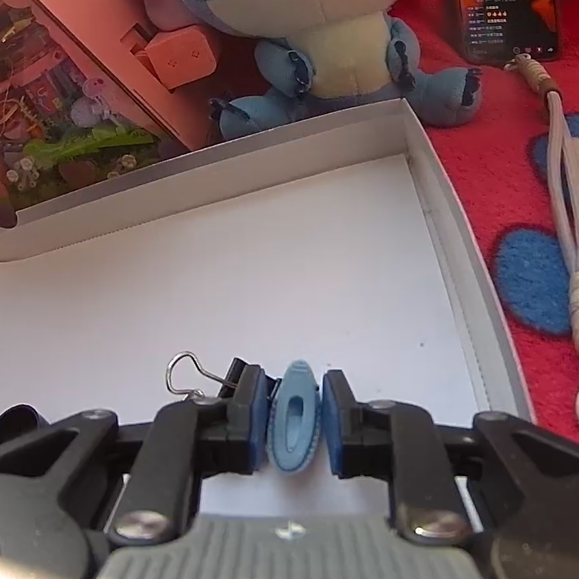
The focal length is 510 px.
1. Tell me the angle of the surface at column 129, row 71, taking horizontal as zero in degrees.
~73 deg
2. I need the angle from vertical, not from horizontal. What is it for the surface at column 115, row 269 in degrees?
~89 deg
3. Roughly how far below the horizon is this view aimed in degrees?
~44 deg
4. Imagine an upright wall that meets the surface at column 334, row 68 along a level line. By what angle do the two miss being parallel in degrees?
~22 deg
